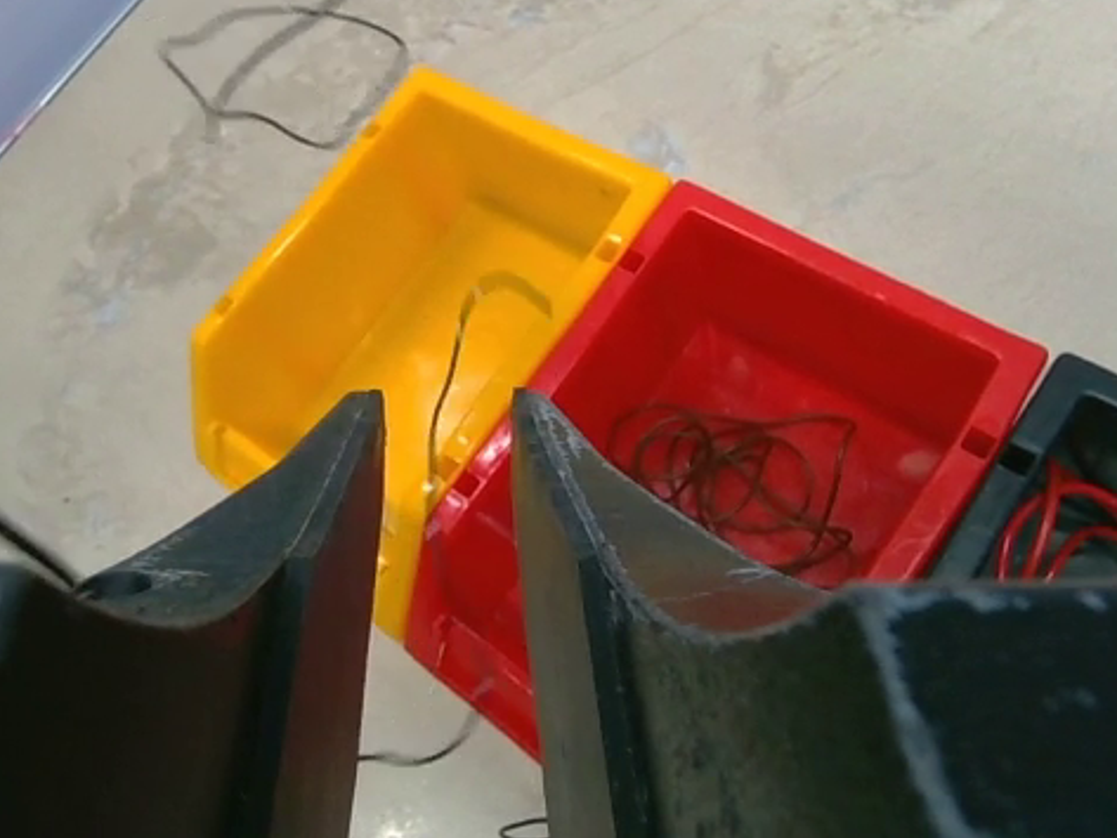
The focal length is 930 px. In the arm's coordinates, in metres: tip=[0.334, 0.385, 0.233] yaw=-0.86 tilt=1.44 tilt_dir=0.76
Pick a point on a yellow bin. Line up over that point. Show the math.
Yellow bin: at (456, 192)
Spot straight below the gripper: (647, 656)
Offset right in the picture ≈ -0.057 m
Offset up in the picture ≈ 0.191 m
Picture right, in the arm's axes = (cos(yaw), sin(yaw)) = (cos(-0.86), sin(-0.86)) = (0.652, -0.758)
Picture up, in the arm's axes = (-sin(yaw), cos(yaw)) = (0.758, 0.652)
Move = offset right × picture right + offset up × picture up = -0.057 × (0.652, -0.758) + 0.191 × (0.758, 0.652) = (0.108, 0.168) m
Target = tip + move = (0.334, 0.385) + (0.108, 0.168) = (0.442, 0.553) m
Distance to move = √(0.108² + 0.168²) = 0.200 m
Already lined up (within 0.02 m)? 0.200 ≥ 0.02, so no
